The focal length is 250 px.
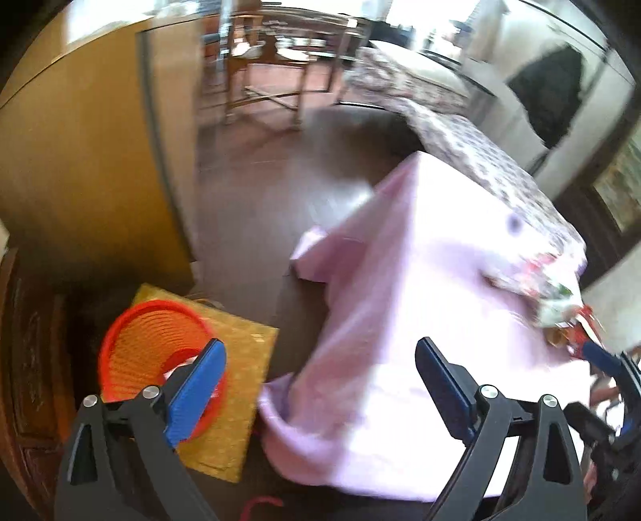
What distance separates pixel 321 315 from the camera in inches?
29.18

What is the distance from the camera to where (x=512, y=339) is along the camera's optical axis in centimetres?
23.0

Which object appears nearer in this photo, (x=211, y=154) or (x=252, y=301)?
(x=252, y=301)

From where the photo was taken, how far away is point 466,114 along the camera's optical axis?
50.40 inches

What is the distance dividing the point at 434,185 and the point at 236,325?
469mm

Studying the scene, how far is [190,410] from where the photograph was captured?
71 mm

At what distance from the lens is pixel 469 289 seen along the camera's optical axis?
0.251 metres

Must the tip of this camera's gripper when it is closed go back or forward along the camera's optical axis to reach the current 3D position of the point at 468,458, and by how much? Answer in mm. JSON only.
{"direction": "back", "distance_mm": 90}

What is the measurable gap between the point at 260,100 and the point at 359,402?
63.15 inches

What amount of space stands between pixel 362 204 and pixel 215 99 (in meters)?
1.646

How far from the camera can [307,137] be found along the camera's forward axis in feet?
4.037

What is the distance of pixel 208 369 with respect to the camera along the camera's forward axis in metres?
0.090

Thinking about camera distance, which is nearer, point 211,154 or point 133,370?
point 133,370

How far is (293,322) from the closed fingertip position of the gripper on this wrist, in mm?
599

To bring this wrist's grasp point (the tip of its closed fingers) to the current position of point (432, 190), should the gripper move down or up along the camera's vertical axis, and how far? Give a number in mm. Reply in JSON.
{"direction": "up", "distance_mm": 160}

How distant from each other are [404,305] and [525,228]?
39.2 centimetres

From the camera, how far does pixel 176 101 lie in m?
0.387

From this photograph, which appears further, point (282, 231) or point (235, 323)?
point (282, 231)

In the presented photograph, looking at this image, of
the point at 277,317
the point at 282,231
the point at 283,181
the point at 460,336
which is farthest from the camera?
the point at 283,181

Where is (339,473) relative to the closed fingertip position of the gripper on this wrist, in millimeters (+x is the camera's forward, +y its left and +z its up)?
(8, -14, -113)

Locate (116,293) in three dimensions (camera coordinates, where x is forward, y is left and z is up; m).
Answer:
(0.578, 0.645, -0.063)

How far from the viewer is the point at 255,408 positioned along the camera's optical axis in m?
0.431

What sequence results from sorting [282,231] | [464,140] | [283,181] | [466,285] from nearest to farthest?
[466,285] < [282,231] < [283,181] < [464,140]

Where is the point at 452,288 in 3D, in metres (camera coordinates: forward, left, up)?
(0.247, -0.146, -0.017)

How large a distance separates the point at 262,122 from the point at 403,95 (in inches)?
32.77

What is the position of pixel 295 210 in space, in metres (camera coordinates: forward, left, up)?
(0.935, 0.103, 0.246)

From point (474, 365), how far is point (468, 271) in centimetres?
11.8
